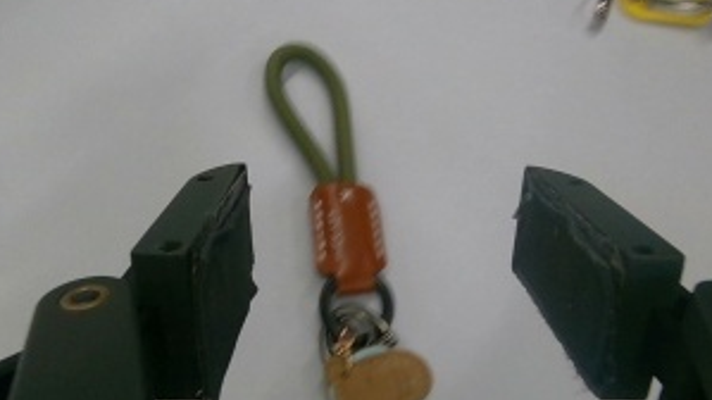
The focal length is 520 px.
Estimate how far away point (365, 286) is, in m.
0.179
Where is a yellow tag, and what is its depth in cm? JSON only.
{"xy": [686, 13], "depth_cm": 24.8}
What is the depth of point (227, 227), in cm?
9.2
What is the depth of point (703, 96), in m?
0.238
